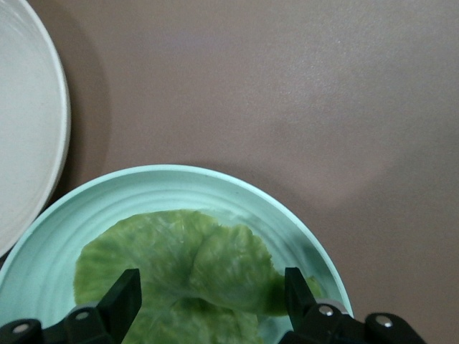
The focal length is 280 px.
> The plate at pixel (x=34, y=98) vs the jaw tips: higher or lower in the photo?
Higher.
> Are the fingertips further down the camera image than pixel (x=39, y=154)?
Yes.
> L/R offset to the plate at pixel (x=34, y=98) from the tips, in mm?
Left 112 millimeters.
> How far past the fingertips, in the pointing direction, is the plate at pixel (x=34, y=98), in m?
0.020 meters.
